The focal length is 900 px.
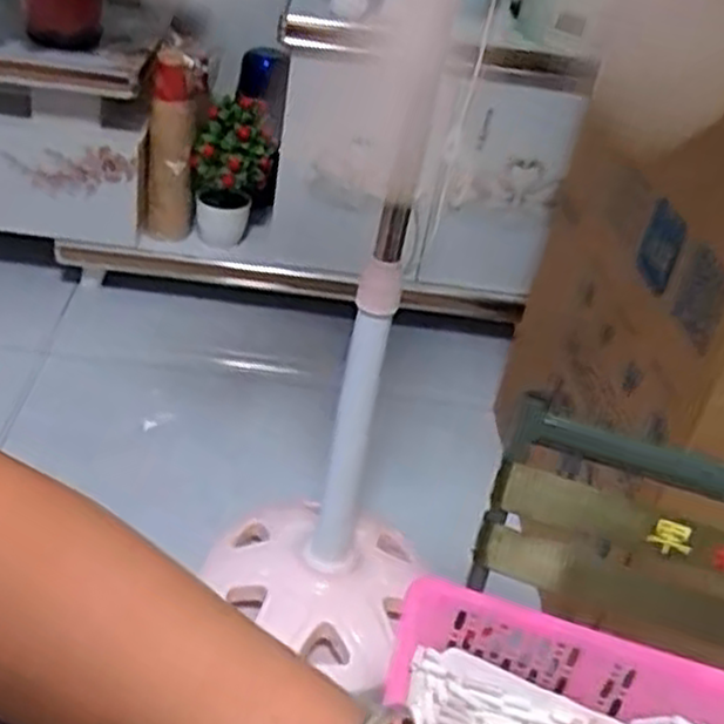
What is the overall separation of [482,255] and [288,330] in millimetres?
351

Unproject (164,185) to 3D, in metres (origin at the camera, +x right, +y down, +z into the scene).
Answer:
(-0.324, -0.289, 1.447)

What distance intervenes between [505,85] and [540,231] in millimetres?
274

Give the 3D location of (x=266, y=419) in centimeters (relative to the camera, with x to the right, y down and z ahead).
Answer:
(-16.8, 10.1, 157.7)

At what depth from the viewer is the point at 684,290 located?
3.040ft

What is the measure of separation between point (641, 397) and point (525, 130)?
547mm

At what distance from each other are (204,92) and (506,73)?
1.642 ft

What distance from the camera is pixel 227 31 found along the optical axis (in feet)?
4.62

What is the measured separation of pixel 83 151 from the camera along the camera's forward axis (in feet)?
4.54

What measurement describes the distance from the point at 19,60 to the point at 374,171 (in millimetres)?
574

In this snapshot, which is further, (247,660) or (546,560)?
(546,560)

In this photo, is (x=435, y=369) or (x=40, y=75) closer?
(x=40, y=75)

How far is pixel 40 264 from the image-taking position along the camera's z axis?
4.969ft

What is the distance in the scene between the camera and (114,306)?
155.1 cm

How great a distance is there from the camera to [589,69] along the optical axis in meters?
1.28

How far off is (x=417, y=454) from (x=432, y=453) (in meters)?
0.02

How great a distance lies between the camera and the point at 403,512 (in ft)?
4.51

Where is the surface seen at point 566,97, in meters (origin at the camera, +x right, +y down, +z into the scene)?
(0.285, -0.371, 1.267)

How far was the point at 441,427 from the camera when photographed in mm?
1446

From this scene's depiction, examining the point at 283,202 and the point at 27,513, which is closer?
the point at 27,513

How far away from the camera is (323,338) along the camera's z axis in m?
1.53

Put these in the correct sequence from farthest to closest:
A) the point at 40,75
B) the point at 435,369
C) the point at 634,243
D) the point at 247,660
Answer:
the point at 435,369 → the point at 40,75 → the point at 634,243 → the point at 247,660

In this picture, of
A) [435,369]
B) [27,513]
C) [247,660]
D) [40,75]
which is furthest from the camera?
[435,369]
